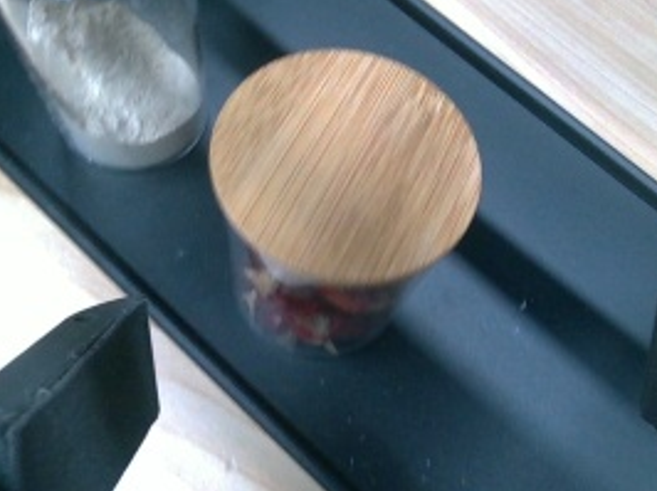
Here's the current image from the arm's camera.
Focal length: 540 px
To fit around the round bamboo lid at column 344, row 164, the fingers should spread 2.6 inches.
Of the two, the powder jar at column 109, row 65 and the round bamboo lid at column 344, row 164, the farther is the powder jar.
